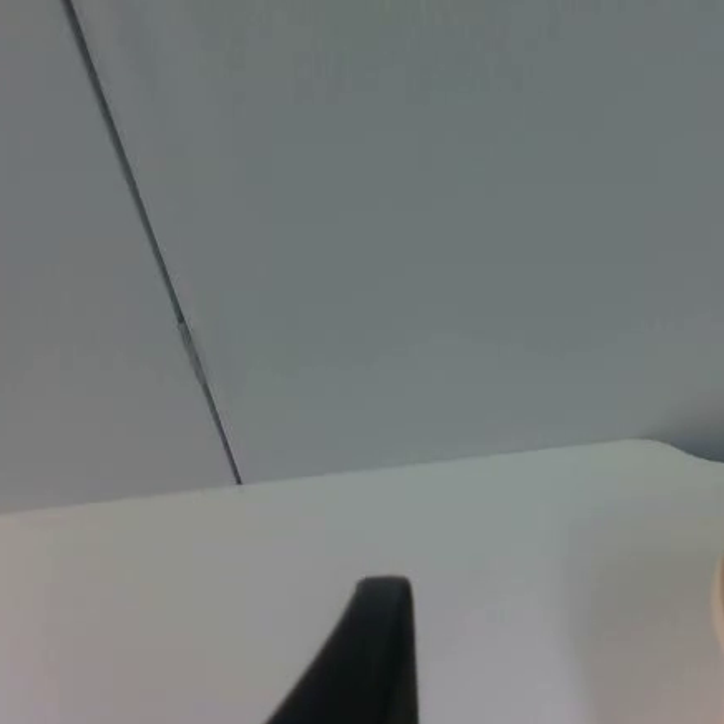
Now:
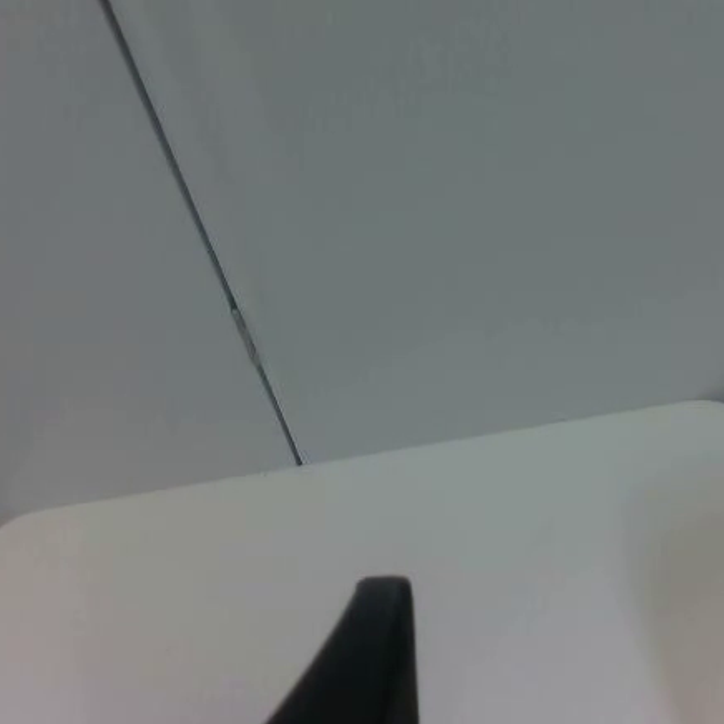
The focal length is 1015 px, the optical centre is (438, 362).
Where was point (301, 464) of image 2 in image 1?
[241, 483]
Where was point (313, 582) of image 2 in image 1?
[245, 603]
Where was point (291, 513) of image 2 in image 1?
[227, 533]
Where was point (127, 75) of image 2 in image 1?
[87, 81]
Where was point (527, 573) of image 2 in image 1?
[462, 603]
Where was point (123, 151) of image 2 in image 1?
[78, 157]
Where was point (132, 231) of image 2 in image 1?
[81, 238]
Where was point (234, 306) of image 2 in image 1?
[182, 319]
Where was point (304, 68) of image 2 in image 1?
[268, 87]
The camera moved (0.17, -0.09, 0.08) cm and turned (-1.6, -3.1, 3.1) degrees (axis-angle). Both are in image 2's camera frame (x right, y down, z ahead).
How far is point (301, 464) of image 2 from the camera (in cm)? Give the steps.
Same point in image 1: (241, 483)
Lens distortion: small
With the camera's turn undone = (241, 483) rotated by (1.6, 3.1, -3.1) degrees = (304, 462)
Shift in x = 304 - 301 = 3 px, too small to triangulate
Depth by eye ≈ 67.1 cm
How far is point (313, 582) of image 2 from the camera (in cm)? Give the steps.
Same point in image 1: (245, 603)
Lens distortion: small
With the camera's turn undone = (245, 603) rotated by (1.6, 3.1, -3.1) degrees = (315, 580)
Shift in x = 315 - 313 = 2 px, too small to triangulate
Depth by eye ≈ 61.0 cm
